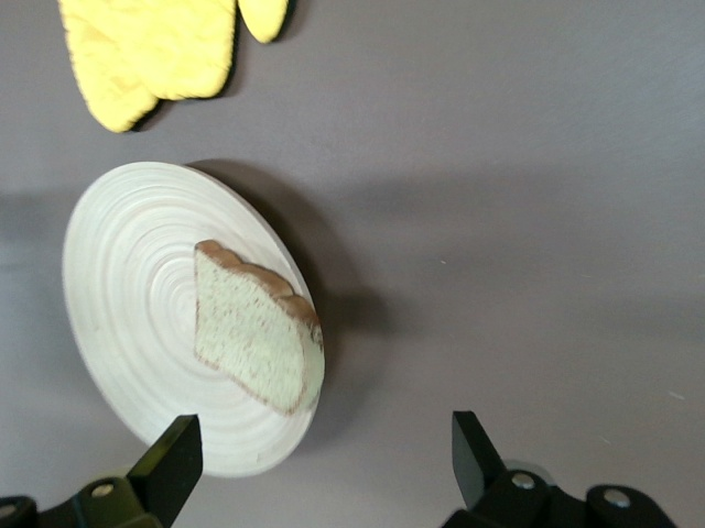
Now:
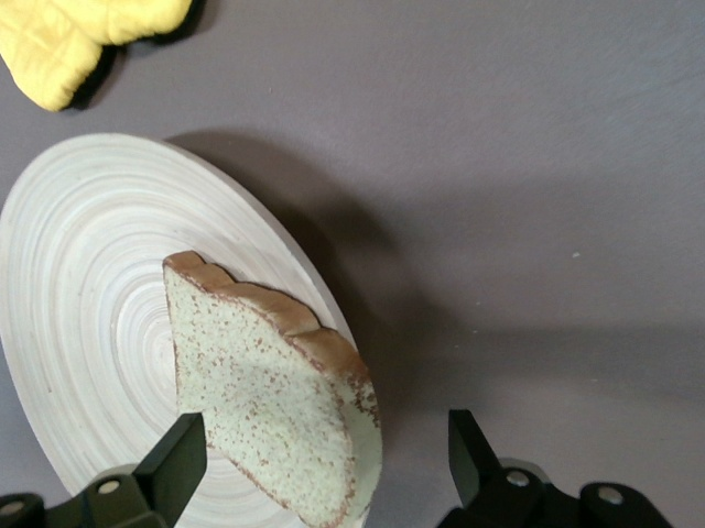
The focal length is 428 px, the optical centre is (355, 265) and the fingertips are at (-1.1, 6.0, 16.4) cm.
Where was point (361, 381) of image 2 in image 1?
[314, 325]
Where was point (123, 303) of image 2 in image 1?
[158, 270]
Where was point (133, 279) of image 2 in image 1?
[167, 254]
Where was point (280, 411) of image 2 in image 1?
[266, 343]
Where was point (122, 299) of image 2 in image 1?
[157, 267]
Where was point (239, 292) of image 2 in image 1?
[245, 269]
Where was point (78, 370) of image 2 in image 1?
[119, 315]
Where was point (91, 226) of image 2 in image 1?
[141, 216]
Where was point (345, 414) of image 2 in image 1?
[304, 343]
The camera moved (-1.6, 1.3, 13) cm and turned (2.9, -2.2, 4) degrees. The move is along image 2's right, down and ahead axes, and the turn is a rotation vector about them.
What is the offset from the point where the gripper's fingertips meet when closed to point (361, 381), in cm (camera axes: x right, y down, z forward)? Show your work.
Same point in image 1: (314, 325)
Lens distortion: small
Without the rotation = (314, 325) rotated by (-2.9, 2.2, -4) degrees = (335, 349)
Parallax in y = 349 − 381 = -32 px
Pixels from centre = 349 − 265 = 84 px
Depth = (focal length × move down − pixels from centre × move ahead) ÷ parallax = (428 × 1.3 − 84 × 13) ÷ (-32) = (556.4 − 1092) ÷ (-32) = -535.6 ÷ (-32) = 16.7 cm
Right of the camera = (x − centre x) × depth ÷ focal length = (361 − 355) × 16.7 ÷ 428 = 0.2 cm
Down from the camera = (y − centre y) × depth ÷ focal length = (381 − 265) × 16.7 ÷ 428 = 4.5 cm
From the fingertips = (right, down, depth) − fingertips = (0.2, 4.5, 16.7) − (-1.1, 6.0, 16.4) = (1.3, -1.5, 0.3) cm
Would the fingertips close on that exact spot? maybe
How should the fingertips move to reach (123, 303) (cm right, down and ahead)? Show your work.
Same point in image 1: (158, 270)
Lens distortion: small
Without the rotation = (158, 270) rotated by (-2.9, 2.2, -4) degrees = (179, 304)
Parallax in x = 179 − 123 = 56 px
Pixels from centre = 179 − 355 = -176 px
Depth = (focal length × move right − pixels from centre × move ahead) ÷ parallax = (428 × (-1.6) − (-176) × 13) ÷ 56 = (-684.8 − (-2288)) ÷ 56 = 1603.2 ÷ 56 = 28.6 cm
Right of the camera = (x − centre x) × depth ÷ focal length = (123 − 355) × 28.6 ÷ 428 = -15.5 cm
Down from the camera = (y − centre y) × depth ÷ focal length = (303 − 265) × 28.6 ÷ 428 = 2.5 cm
From the fingertips = (right, down, depth) − fingertips = (-15.5, 2.5, 28.6) − (-1.1, 6.0, 16.4) = (-14.4, -3.5, 12.2) cm
Would the fingertips close on that exact spot? no
